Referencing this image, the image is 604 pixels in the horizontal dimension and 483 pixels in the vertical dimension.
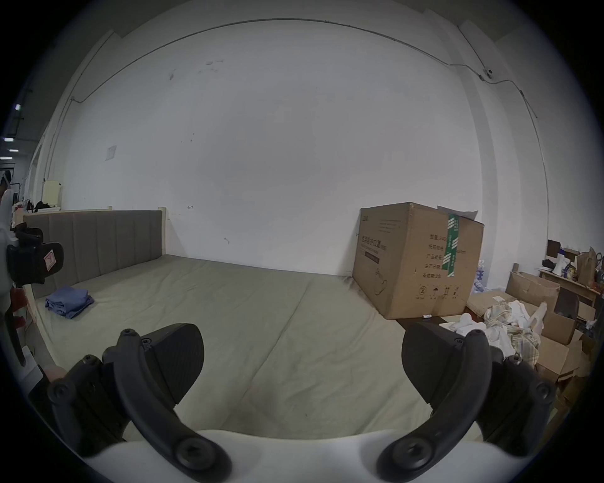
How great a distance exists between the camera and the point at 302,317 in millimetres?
641

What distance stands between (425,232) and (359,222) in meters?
0.627

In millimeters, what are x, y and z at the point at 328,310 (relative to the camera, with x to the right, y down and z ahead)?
(112, 291, 717)

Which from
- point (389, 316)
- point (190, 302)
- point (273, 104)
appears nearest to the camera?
point (190, 302)

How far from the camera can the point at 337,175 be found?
1178mm

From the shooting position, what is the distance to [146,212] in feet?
3.105

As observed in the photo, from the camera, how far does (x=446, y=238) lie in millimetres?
612

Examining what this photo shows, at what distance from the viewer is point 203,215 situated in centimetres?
119.7

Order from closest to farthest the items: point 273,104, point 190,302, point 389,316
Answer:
point 190,302, point 389,316, point 273,104

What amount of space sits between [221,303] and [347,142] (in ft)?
4.177

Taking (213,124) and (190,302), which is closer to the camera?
(190,302)

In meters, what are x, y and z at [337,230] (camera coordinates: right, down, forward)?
(0.248, -0.083, 1.230)

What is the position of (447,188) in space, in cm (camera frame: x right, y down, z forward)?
(127.7, -47.1, 118.1)

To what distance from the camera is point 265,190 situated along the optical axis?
118.6 cm

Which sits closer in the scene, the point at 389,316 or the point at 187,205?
the point at 389,316

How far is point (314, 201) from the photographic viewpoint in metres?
1.201

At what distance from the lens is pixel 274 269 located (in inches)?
47.89

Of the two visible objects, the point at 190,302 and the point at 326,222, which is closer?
the point at 190,302

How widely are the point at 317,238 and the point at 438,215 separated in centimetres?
78.5

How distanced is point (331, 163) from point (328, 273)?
78.4 centimetres

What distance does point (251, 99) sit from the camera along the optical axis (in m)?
1.084

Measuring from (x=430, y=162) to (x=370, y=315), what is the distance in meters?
1.337

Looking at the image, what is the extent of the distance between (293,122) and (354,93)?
586 millimetres
